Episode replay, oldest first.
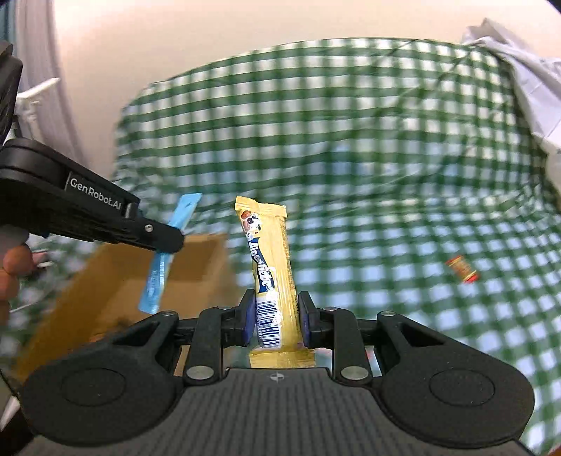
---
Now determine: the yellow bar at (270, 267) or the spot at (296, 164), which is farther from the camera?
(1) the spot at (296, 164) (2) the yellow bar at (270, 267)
1

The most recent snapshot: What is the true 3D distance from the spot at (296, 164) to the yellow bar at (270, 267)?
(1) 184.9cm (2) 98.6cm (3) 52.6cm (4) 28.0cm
3

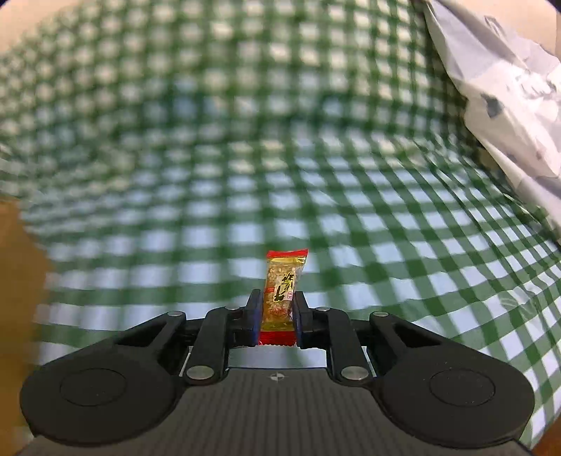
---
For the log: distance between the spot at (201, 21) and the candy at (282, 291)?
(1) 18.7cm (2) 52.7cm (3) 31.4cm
2

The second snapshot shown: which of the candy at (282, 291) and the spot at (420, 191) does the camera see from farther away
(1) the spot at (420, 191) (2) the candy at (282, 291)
1

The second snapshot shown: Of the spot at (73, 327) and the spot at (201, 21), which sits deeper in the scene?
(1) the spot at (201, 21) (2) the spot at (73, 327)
1

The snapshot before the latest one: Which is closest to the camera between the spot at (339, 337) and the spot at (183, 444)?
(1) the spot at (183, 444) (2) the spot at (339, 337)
1

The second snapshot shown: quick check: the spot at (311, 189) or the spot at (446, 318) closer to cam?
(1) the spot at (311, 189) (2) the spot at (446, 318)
2

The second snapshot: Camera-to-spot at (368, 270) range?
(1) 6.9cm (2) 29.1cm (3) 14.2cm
2

